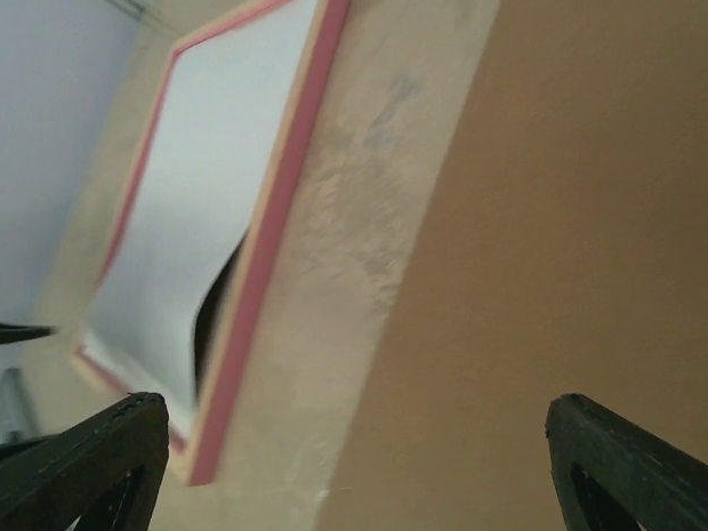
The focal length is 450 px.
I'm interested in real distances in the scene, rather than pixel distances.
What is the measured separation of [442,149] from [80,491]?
0.794ft

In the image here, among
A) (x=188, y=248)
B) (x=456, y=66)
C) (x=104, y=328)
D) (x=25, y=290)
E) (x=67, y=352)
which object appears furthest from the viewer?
(x=25, y=290)

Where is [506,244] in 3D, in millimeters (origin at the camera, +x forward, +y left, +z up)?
(221, -76, 10)

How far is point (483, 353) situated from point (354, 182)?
15.1cm

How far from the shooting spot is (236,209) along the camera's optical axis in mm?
405

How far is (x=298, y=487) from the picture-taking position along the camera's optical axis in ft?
0.89

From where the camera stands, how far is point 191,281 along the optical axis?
42.8cm

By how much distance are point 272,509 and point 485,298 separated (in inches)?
7.50

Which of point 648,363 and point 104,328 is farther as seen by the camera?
point 104,328

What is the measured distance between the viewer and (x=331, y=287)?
11.72 inches

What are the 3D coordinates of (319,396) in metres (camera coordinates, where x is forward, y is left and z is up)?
(0.279, 0.022, -0.082)

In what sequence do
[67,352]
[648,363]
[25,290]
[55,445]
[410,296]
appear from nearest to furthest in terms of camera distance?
[55,445] < [648,363] < [410,296] < [67,352] < [25,290]

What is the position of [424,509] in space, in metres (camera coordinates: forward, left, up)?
(0.214, -0.034, -0.118)

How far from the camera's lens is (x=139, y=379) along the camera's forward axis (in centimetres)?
44.8

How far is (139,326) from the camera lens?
480mm

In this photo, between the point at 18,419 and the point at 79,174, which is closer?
the point at 18,419

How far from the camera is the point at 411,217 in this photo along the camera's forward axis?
267mm

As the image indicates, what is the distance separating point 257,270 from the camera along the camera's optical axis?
342 mm

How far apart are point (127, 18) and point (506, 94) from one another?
2.876ft

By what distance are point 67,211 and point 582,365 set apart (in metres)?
0.93

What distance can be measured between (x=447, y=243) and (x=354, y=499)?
0.485 ft

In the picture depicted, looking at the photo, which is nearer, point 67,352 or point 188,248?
point 188,248

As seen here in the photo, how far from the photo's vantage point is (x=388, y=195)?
0.931 ft
